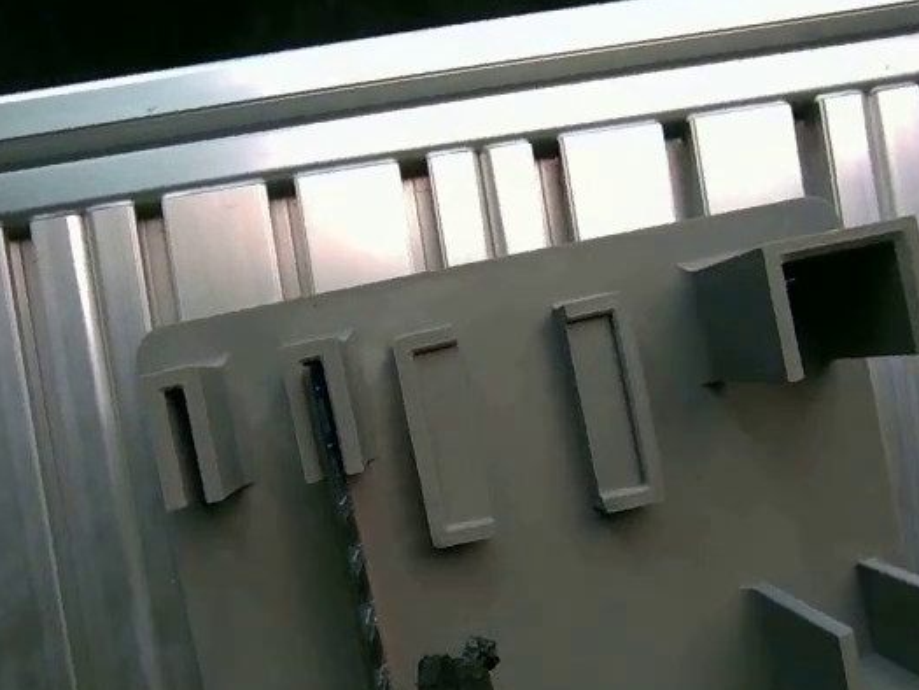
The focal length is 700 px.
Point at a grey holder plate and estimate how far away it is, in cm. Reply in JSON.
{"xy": [575, 478], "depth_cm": 19.9}
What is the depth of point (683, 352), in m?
0.199
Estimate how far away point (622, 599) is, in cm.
20.0
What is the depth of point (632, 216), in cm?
20.5
